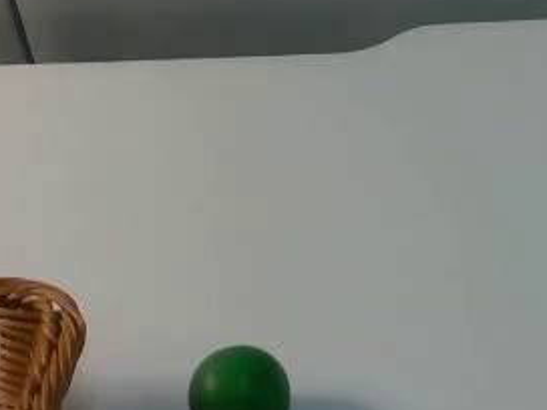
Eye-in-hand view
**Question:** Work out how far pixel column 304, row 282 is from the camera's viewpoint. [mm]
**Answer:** 621 mm

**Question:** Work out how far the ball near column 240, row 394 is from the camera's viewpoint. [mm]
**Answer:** 518 mm

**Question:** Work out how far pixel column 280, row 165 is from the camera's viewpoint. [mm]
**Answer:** 702 mm

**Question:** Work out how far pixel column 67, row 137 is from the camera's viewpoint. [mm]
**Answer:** 751 mm

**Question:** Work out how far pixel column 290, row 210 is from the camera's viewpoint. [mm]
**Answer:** 670 mm

